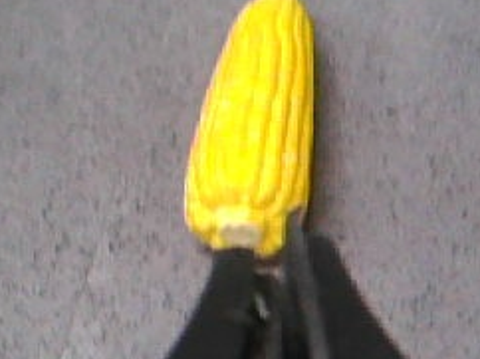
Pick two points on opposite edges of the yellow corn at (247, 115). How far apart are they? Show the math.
Real span ≈ 4.7 cm
Opposite edges: (204, 108), (311, 126)
Apparent span = √((311 - 204)² + (126 - 108)²) = 109 px
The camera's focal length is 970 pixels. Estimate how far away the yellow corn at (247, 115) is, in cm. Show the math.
Depth = focal length × real span / apparent span = 970 × 4.7 / 109 = 41.8 cm
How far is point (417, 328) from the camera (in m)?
0.376
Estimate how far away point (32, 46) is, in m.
0.530
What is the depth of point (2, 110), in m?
0.487
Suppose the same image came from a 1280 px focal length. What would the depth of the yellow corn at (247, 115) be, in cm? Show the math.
Depth = focal length × real span / apparent span = 1280 × 4.7 / 109 = 55.2 cm
